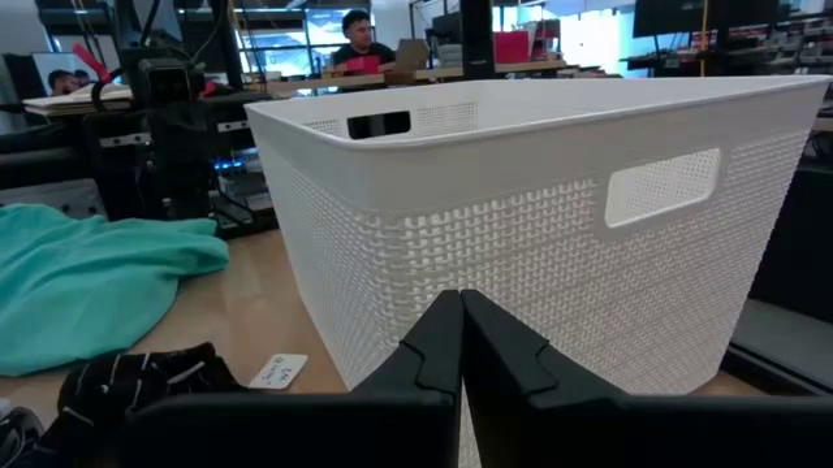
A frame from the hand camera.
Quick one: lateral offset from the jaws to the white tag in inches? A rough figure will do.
left by 5 inches
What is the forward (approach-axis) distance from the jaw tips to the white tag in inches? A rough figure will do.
about 8 inches
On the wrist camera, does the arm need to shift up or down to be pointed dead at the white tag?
down
